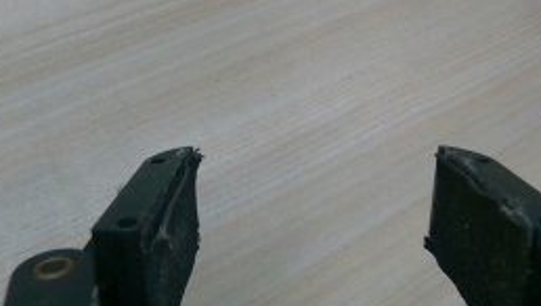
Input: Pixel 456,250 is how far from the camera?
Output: 3.5 inches
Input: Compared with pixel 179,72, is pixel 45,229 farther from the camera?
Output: no
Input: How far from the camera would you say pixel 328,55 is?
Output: 7.2 inches
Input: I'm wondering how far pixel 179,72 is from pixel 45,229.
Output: 2.8 inches
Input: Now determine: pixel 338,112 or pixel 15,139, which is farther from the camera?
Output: pixel 338,112
